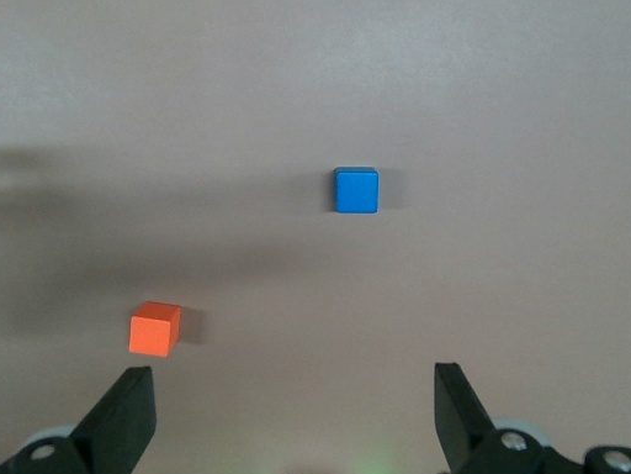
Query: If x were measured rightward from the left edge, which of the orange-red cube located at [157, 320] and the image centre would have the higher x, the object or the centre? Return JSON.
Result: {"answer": "the centre"}
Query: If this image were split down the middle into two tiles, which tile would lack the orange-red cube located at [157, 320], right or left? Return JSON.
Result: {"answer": "right"}
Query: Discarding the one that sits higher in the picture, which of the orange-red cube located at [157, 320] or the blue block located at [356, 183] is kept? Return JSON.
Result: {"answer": "the orange-red cube"}
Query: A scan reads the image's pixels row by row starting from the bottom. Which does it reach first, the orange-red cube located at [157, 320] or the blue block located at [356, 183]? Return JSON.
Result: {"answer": "the orange-red cube"}
